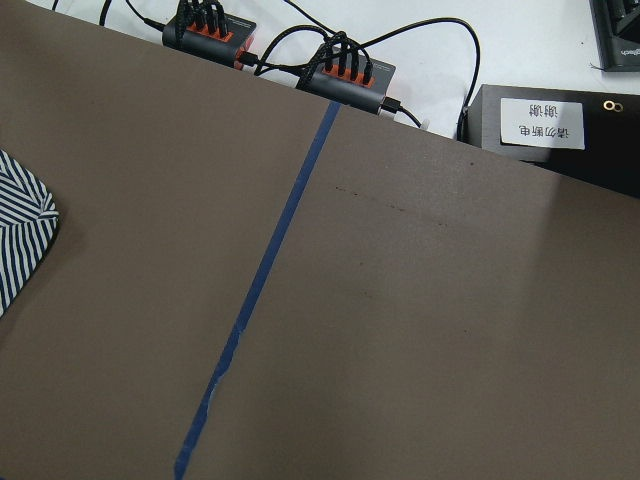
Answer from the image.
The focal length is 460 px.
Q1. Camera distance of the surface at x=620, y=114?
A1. 45 centimeters

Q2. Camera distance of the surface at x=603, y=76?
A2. 54 centimeters

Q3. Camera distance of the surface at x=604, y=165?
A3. 44 centimeters

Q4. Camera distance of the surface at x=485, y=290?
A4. 39 centimeters

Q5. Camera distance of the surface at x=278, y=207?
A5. 41 centimeters

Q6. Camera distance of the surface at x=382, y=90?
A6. 51 centimeters

